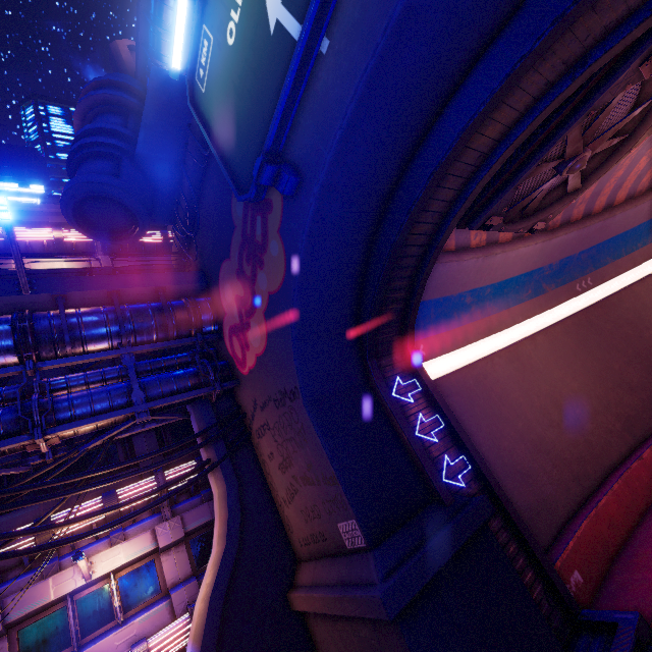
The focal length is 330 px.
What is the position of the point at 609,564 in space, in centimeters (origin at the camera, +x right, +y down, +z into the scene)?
(915, 771, 1052)

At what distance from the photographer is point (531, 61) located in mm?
6215

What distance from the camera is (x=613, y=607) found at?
8.93 meters

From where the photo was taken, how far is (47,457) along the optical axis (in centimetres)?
1016

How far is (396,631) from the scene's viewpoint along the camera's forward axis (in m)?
6.74

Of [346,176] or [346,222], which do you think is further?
[346,222]

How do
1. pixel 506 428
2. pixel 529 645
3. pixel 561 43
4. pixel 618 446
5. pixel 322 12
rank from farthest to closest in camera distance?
pixel 618 446 > pixel 506 428 > pixel 529 645 > pixel 561 43 > pixel 322 12

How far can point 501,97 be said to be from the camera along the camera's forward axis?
675 cm

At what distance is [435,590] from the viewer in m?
7.39

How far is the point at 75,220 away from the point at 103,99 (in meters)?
5.68

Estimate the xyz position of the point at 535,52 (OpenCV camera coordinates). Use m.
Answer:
(3.89, -5.08, 6.05)

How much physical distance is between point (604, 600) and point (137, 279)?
1803 centimetres

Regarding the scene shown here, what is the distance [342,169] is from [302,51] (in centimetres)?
221

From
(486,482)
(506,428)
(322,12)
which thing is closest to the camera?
(322,12)

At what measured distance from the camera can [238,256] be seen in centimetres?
1098

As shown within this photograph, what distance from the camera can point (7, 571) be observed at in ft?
33.8

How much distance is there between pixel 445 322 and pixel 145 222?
12.4 metres

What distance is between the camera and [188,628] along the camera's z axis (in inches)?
421

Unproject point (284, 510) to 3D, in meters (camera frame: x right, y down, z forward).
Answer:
(-1.41, 6.30, 11.10)

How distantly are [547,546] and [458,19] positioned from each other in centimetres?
1438

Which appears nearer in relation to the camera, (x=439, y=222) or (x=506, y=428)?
(x=439, y=222)

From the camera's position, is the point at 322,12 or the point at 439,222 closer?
the point at 322,12

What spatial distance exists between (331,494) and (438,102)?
32.2 feet
